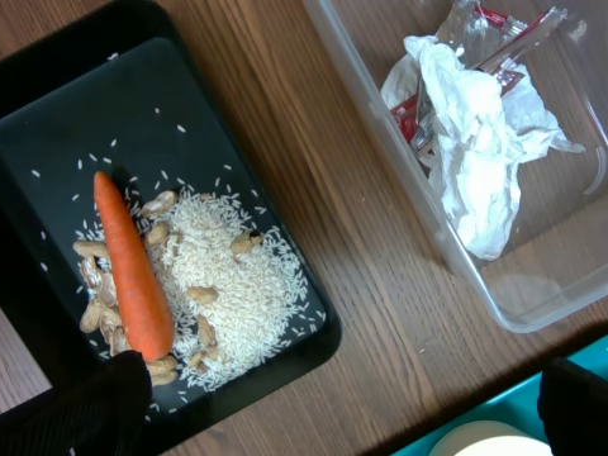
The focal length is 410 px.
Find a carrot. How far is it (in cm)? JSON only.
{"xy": [146, 314], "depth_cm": 28.0}
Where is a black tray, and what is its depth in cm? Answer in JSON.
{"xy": [38, 113], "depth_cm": 29.0}
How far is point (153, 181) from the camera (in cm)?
29.8
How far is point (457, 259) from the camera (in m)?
0.25
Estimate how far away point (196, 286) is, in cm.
29.9
